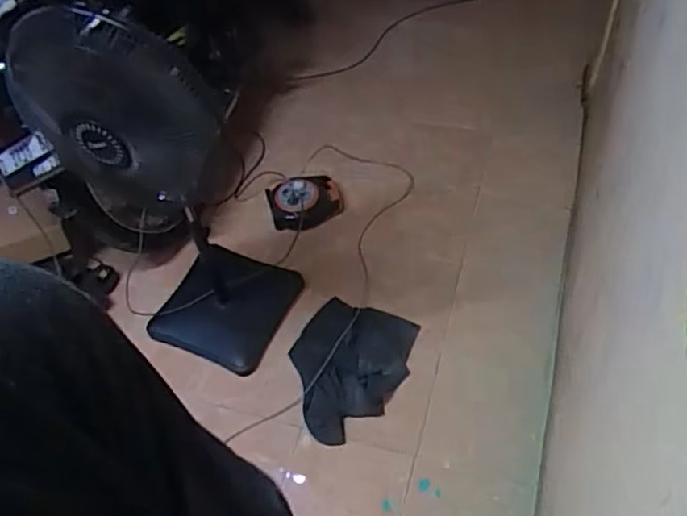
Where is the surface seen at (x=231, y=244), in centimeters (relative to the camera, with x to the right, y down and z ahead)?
(-35.5, -4.2, 197.1)

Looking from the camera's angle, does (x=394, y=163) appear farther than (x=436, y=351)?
Yes

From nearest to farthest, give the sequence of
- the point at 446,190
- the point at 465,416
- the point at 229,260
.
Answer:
the point at 465,416 < the point at 229,260 < the point at 446,190

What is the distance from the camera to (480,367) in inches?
65.88

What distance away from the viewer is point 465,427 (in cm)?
158.3

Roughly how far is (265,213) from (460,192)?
2.223 ft

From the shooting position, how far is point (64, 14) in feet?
3.144

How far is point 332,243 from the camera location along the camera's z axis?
6.254ft

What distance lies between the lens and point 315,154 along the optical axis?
2.148 m

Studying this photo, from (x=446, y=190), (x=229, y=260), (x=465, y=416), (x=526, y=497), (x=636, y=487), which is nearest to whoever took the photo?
(x=636, y=487)

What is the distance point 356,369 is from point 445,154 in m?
0.899

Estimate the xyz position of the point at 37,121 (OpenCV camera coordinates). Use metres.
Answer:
(-0.556, -0.248, 1.134)

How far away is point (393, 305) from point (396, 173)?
56.2 cm

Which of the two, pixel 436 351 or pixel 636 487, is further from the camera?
pixel 436 351

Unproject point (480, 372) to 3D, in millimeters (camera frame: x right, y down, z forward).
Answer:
(367, 307, 1665)

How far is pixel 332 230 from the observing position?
194.0cm

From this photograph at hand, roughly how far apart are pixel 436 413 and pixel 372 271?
0.443 metres

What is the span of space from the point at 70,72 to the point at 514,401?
4.127ft

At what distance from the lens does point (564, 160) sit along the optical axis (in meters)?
2.168

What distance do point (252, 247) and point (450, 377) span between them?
738 mm

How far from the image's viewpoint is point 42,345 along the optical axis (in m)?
0.241

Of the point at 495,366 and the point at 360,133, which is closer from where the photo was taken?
the point at 495,366

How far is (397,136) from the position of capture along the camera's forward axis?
2.172 meters
